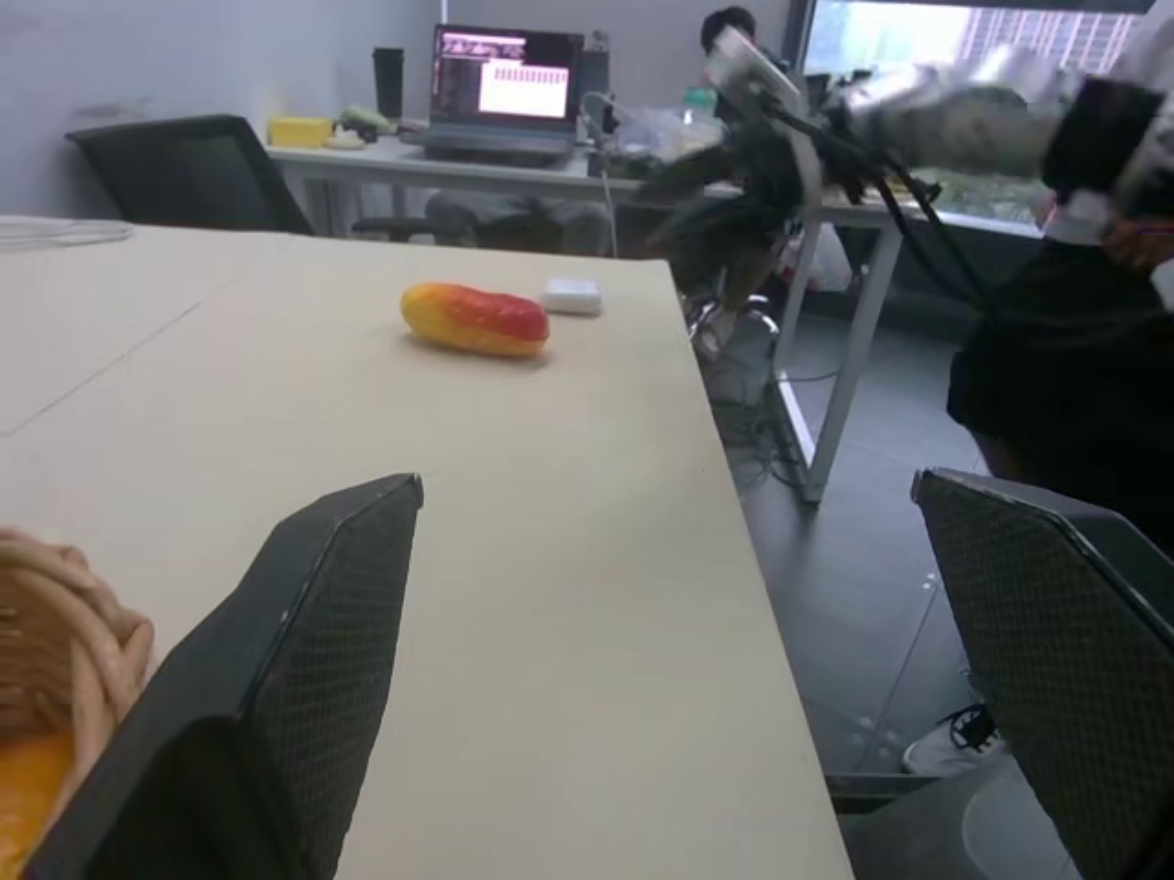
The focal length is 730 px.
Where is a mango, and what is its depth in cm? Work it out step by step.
Position in the image: (454, 316)
Opposite edges: (400, 306), (548, 334)
Apparent size = sqrt((548 - 400)^2 + (334 - 306)^2) = 151 px
True size: about 11.3 cm
Depth = focal length * true size / apparent size = 730 * 11.3 / 151 = 54.6 cm
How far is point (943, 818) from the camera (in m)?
0.364
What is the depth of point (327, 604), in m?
0.069
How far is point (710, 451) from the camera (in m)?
0.438
